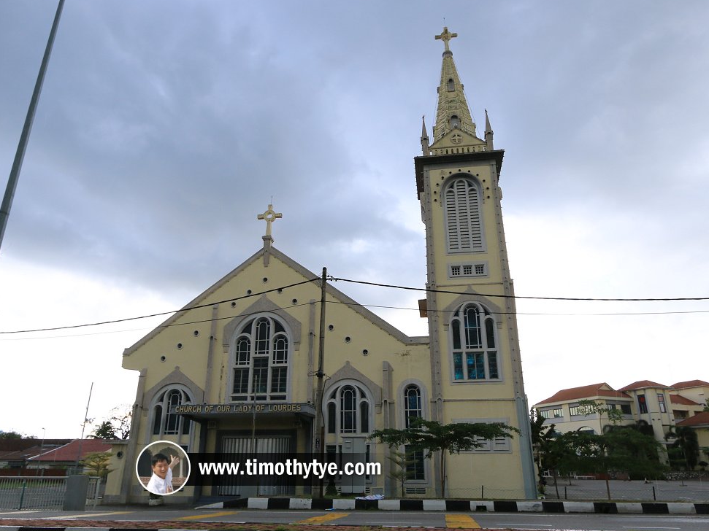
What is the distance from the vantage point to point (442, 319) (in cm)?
2808

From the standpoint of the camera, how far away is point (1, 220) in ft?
41.1

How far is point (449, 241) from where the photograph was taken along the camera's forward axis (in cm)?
2994

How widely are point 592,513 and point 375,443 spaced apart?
11.4 meters

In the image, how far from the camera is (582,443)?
76.1 feet

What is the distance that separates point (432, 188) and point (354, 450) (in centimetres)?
1532

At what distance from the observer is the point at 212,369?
2846 centimetres

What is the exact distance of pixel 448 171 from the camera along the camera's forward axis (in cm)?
3150

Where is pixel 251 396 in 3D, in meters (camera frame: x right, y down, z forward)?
(-5.45, 6.93, 27.86)

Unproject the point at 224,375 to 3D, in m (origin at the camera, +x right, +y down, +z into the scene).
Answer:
(-7.01, 5.93, 28.41)

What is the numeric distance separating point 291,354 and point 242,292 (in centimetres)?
475

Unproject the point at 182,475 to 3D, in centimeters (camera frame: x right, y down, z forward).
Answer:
(-847, 1032, 2584)

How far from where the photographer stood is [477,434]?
2189cm

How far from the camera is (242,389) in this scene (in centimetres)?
2828

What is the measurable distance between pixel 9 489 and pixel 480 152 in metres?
27.6

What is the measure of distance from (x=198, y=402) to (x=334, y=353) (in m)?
7.68

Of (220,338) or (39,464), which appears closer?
(220,338)

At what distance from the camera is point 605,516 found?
1546 centimetres

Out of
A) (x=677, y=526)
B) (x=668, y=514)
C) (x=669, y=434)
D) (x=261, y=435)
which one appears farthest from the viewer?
(x=669, y=434)

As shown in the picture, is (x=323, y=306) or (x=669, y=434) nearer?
(x=323, y=306)

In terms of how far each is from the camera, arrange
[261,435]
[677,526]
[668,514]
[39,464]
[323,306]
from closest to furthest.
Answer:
1. [677,526]
2. [668,514]
3. [323,306]
4. [261,435]
5. [39,464]

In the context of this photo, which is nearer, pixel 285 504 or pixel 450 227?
pixel 285 504

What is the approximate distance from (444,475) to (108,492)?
1693 cm
